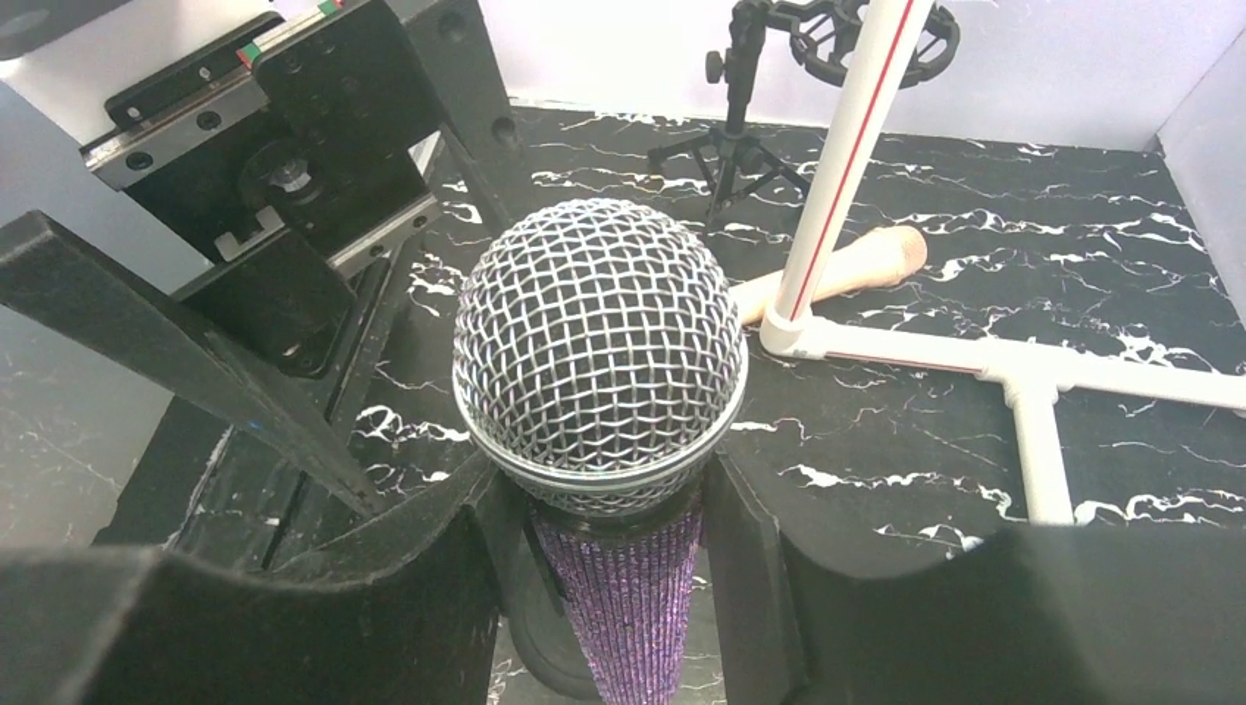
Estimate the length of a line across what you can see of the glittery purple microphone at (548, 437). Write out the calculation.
True span: about 3.8 cm
Opposite edges: (464, 418), (699, 471)
Span in the image = sqrt((699 - 464)^2 + (471 - 418)^2) = 241 px
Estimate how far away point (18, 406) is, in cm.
48.6
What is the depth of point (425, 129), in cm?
20.2
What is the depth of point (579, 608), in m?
0.155
